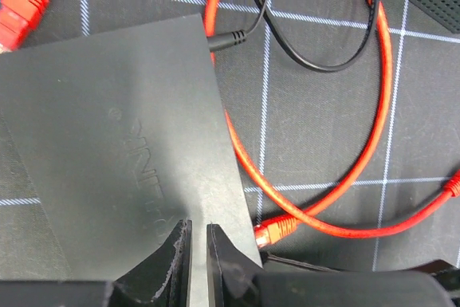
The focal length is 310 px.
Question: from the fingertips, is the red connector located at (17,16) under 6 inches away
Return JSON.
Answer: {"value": true}

